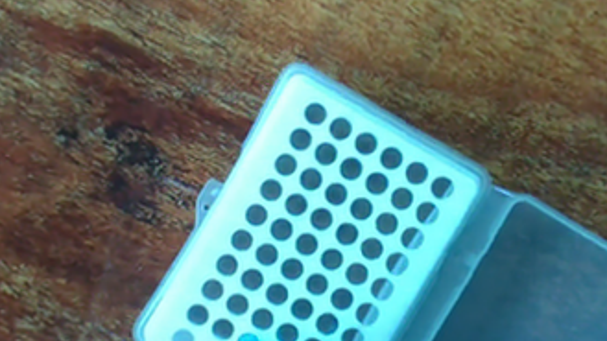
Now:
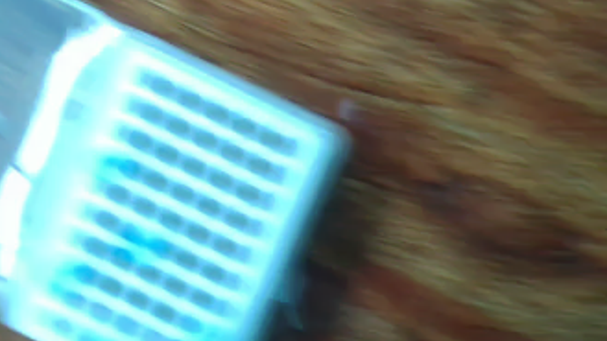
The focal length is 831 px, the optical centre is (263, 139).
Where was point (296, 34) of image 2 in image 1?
out of view
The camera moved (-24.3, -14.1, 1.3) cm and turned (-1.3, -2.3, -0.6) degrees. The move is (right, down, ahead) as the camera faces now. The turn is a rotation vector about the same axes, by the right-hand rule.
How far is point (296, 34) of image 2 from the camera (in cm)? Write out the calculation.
In image 1: out of view, so can't triangulate
Depth ≈ 34.7 cm
